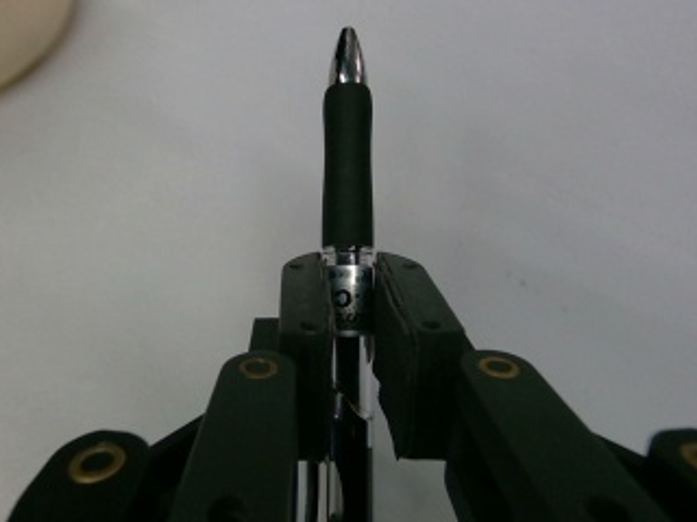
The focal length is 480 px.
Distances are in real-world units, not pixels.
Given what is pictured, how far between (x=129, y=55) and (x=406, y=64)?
4.51 inches

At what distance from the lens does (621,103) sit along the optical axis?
7.10 inches

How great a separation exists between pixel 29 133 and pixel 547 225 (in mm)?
198

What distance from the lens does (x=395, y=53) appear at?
189mm

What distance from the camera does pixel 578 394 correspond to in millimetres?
145

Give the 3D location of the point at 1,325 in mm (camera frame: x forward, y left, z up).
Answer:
(151, 119, -22)

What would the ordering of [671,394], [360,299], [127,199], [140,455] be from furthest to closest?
[127,199] → [671,394] → [360,299] → [140,455]

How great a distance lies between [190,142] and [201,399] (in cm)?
9.5

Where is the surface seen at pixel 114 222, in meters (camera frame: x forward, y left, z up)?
(0.164, 0.085, 0.014)

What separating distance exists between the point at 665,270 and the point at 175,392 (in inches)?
6.27

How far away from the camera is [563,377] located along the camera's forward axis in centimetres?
14.7

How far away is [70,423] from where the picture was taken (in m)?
0.140

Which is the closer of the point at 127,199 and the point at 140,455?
the point at 140,455

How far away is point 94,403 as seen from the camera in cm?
14.2

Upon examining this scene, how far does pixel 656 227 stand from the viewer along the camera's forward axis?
0.164m

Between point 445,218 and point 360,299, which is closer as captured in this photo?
point 360,299

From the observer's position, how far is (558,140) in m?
0.175

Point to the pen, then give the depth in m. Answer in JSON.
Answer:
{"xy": [347, 142], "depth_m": 0.099}
